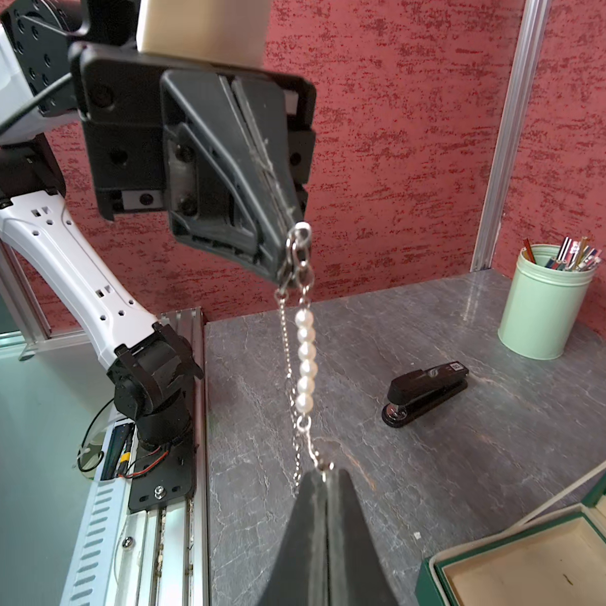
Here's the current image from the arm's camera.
the black stapler located at (x=420, y=390) end-to-end length	14.2 cm
